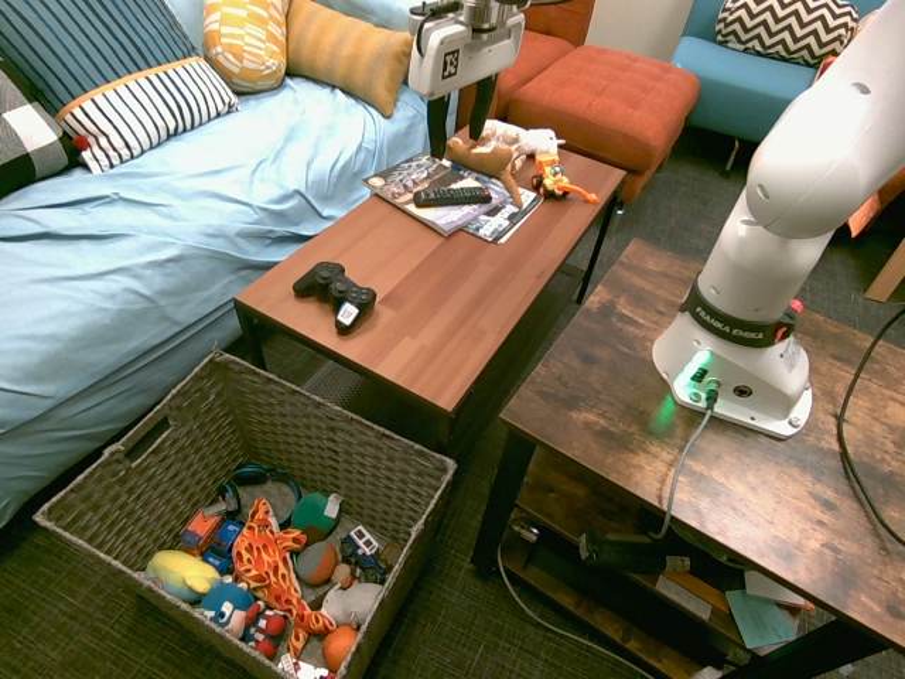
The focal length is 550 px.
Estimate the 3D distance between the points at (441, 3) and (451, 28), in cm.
4.2
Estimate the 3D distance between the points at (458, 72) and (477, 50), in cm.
4.0
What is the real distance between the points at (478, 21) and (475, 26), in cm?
1.6
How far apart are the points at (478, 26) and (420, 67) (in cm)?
8.9
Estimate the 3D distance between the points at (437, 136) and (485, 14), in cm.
15.6
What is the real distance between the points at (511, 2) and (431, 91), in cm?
14.9
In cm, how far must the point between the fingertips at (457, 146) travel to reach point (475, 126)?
4.3
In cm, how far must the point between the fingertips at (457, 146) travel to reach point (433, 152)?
4.9
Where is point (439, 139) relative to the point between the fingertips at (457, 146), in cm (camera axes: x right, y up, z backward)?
-2.5, -1.0, 5.5
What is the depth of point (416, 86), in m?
0.656
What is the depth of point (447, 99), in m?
0.700
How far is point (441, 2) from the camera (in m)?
0.644
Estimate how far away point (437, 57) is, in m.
0.631
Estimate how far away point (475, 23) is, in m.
0.640
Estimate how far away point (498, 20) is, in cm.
64.9
